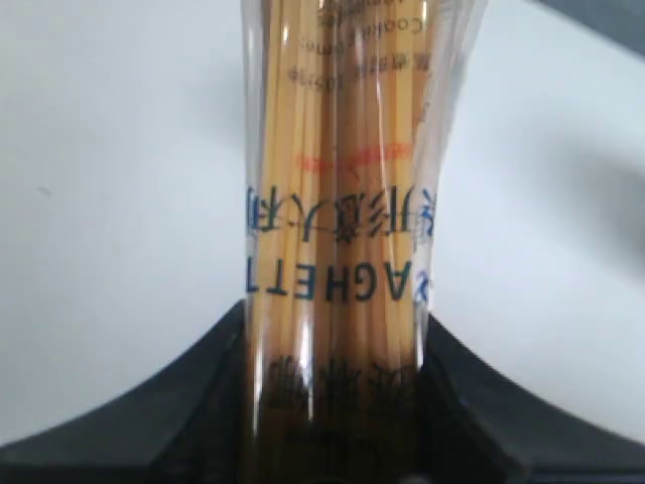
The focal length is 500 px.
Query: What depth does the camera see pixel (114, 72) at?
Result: Looks like 41.8 centimetres.
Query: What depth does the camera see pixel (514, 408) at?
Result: Looks like 7.0 centimetres.
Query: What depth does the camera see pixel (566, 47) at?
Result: Looks like 45.0 centimetres.
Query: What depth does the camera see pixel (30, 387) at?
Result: Looks like 31.8 centimetres.
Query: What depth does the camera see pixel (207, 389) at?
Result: Looks like 7.6 centimetres.
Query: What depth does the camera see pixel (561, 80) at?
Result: Looks like 43.3 centimetres.
